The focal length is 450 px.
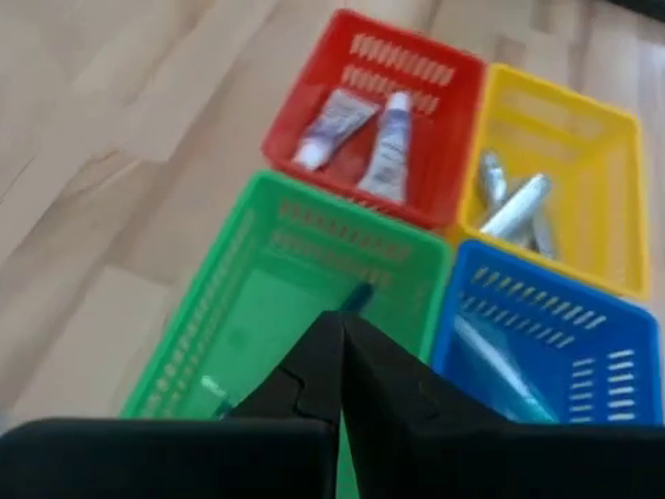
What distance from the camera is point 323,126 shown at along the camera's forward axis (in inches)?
12.12

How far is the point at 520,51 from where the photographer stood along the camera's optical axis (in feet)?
1.43

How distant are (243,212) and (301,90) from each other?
9.7 cm

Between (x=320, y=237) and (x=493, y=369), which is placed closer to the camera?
(x=493, y=369)

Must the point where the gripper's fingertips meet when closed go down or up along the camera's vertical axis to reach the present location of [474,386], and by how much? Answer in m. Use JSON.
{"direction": "down", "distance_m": 0.053}

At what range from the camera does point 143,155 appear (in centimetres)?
29.3

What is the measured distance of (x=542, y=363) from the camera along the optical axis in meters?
0.28

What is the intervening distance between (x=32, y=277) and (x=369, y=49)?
0.885 ft

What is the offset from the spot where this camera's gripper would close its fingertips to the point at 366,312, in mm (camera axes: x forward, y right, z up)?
(159, 16, -18)

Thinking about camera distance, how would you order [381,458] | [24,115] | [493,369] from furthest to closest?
1. [24,115]
2. [493,369]
3. [381,458]

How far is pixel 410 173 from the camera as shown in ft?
1.07

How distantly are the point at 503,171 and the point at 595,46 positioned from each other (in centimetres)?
23.2

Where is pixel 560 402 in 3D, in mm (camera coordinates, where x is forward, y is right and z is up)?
(269, 133, -90)

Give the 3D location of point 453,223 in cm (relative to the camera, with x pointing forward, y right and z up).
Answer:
(24.7, 6.5, 1.4)

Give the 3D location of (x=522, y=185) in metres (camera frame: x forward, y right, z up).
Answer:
(0.321, 0.132, 0.045)

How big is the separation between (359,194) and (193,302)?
0.10 metres

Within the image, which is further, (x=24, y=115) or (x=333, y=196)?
(x=24, y=115)

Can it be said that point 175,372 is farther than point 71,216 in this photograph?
No

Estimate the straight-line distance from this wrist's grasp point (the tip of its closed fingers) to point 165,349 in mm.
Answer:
107

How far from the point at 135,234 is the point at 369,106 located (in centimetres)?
19.8

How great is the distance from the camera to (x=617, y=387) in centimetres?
24.4

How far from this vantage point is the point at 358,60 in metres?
0.34

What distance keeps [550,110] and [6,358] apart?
379 millimetres

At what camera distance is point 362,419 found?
8.0cm

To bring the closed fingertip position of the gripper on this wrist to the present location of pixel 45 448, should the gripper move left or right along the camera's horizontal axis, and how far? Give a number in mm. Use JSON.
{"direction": "left", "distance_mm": 25}

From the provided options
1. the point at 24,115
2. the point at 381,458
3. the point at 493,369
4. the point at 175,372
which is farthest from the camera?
the point at 24,115

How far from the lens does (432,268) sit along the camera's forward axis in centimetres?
23.8
